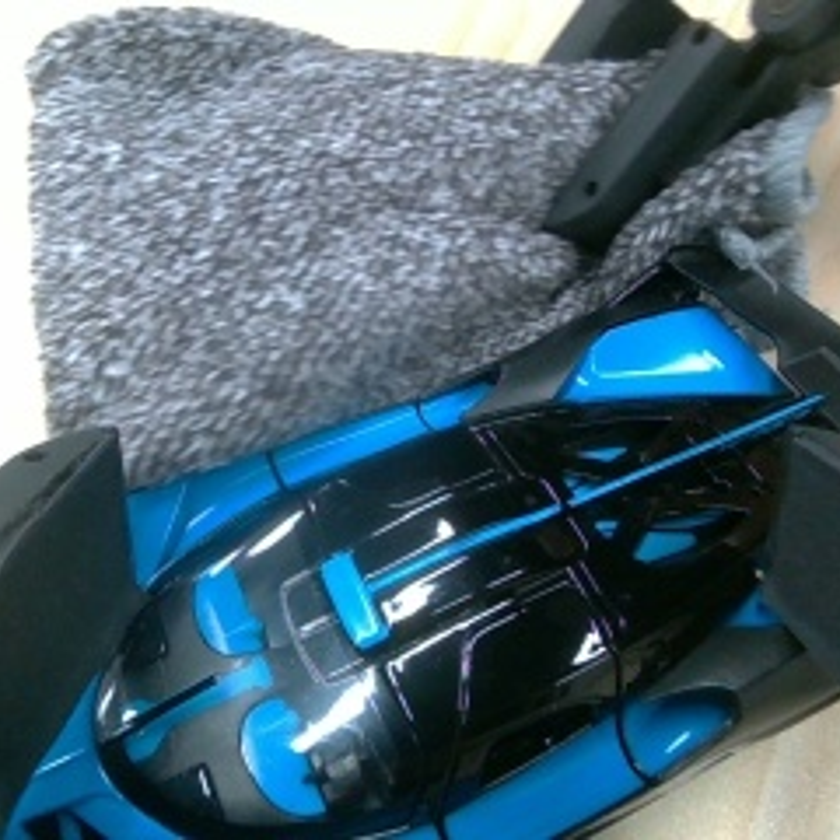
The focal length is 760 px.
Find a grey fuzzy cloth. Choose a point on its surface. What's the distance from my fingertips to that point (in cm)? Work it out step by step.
Where the fingertips would meet: pixel (439, 470), depth ~ 11.4 cm
Grey fuzzy cloth: pixel (299, 257), depth ~ 11.2 cm
Forward = object depth - fingertip depth = 11.2 - 11.4 = -0.2 cm
Right of the fingertips ~ -2.1 cm
Down from the fingertips ~ -3.2 cm
Total distance = sqrt(forward**2 + right**2 + down**2) = sqrt((-0.2)**2 + (-2.1)**2 + (-3.2)**2) = 3.8 cm
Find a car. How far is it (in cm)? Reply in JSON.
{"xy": [460, 638], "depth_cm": 8.6}
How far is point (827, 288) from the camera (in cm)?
17.1
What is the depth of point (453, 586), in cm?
8.8
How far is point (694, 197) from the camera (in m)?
0.122
